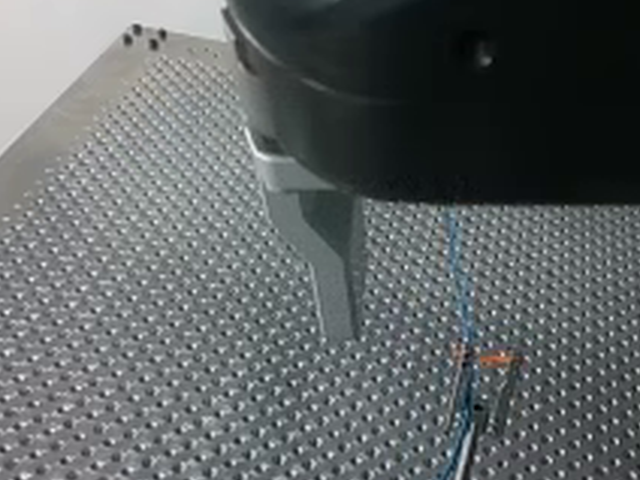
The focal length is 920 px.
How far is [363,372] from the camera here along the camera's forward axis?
2.254 ft

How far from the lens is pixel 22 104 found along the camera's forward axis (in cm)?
185.0

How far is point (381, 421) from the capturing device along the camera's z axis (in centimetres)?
64.8

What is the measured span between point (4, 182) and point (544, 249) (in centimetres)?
48.3

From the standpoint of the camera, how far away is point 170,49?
3.597 ft

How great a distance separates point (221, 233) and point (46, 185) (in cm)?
16.5

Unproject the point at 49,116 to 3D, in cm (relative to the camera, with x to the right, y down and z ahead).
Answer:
(-26.1, -12.0, 95.7)

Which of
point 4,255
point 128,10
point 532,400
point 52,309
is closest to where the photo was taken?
point 532,400

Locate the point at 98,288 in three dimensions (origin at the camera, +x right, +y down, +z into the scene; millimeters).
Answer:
(-171, 38, 751)

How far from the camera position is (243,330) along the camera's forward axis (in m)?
0.719

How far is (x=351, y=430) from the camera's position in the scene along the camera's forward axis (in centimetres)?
64.1

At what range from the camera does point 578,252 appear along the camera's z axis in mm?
823

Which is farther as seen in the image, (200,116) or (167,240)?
(200,116)

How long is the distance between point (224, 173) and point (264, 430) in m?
0.325

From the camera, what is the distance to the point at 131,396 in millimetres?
659

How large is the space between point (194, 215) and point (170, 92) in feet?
0.749

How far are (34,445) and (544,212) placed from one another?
49.7cm

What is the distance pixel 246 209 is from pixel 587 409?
0.358m

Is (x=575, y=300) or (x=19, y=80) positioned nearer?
(x=575, y=300)

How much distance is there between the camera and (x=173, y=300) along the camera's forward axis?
2.440 ft

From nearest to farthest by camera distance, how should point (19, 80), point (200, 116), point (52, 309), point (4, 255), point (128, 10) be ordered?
point (52, 309) → point (4, 255) → point (200, 116) → point (128, 10) → point (19, 80)

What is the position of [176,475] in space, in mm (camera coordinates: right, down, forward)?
(-91, 152, 607)

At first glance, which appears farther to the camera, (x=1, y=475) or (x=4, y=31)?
(x=4, y=31)
